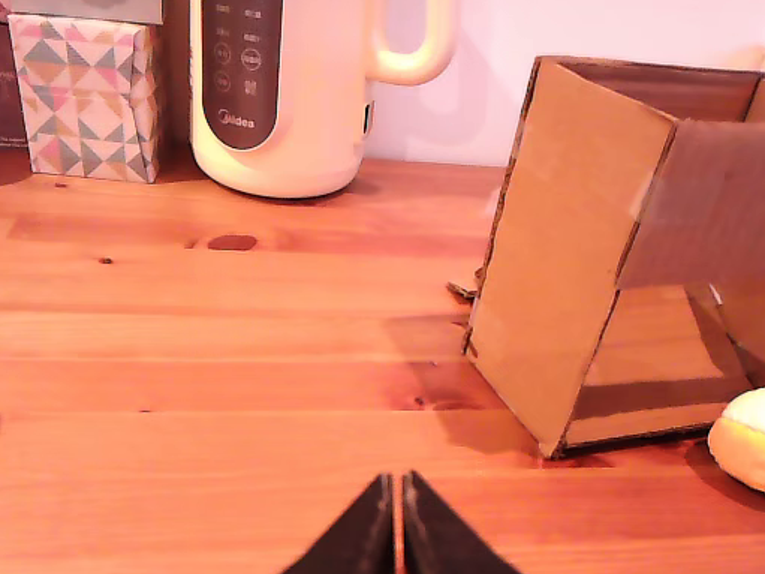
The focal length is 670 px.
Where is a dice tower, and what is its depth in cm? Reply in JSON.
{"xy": [568, 266], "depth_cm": 30.2}
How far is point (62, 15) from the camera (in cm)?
51.6
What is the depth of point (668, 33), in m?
0.68
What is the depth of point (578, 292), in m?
0.30
